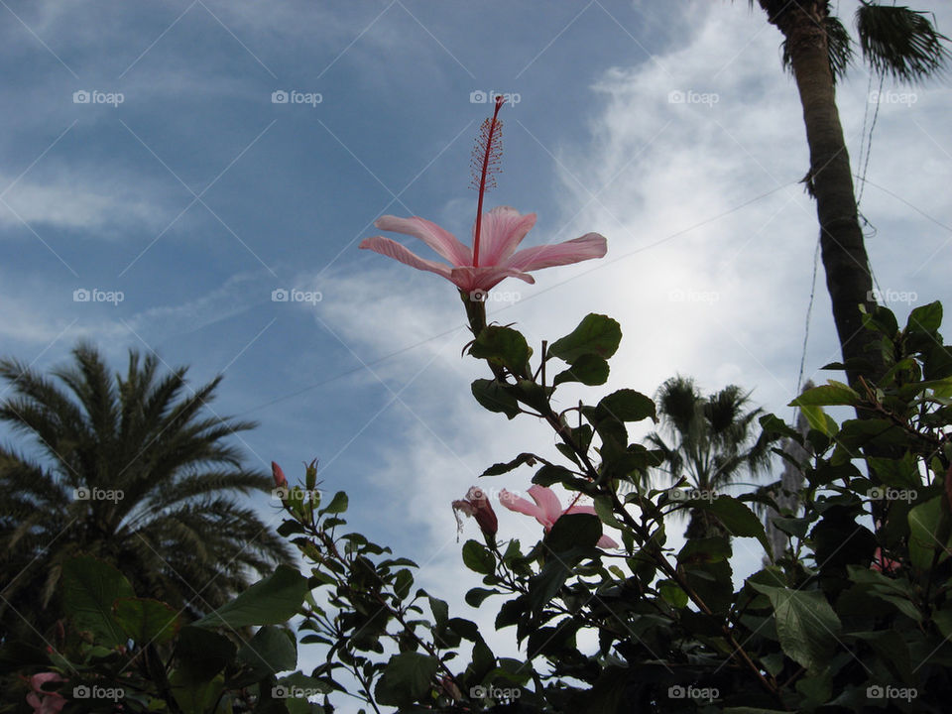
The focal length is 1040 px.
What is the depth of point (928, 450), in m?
0.625
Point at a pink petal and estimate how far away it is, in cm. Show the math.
Pixel: (559, 253)
Endpoints: (503, 265), (607, 243)
Size in the image = sqrt((607 - 503)^2 + (265 - 243)^2) = 106 px
Real size ≈ 5.7 cm
Distance = focal length * real size / size in the image = 1040 * 5.7 / 106 = 55.9 cm
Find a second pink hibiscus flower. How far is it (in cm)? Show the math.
Pixel: (547, 509)
Endpoints: (500, 491), (617, 543)
Size in the image = sqrt((617 - 500)^2 + (543 - 491)^2) = 128 px
Real size ≈ 8.8 cm
Distance = focal length * real size / size in the image = 1040 * 8.8 / 128 = 71.5 cm
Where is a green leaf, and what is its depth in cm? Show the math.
Pixel: (263, 602)
Endpoints: (195, 626), (306, 582)
Size in the image = sqrt((306 - 195)^2 + (626 - 582)^2) = 119 px
Real size ≈ 5.5 cm
Distance = focal length * real size / size in the image = 1040 * 5.5 / 119 = 48.1 cm
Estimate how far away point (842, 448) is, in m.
0.648
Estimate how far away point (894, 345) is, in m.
0.673
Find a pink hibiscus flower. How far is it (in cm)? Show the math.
Pixel: (491, 244)
Endpoints: (360, 244), (606, 252)
Size in the image = sqrt((606 - 360)^2 + (252 - 244)^2) = 246 px
Real size ≈ 13.6 cm
Distance = focal length * real size / size in the image = 1040 * 13.6 / 246 = 57.5 cm
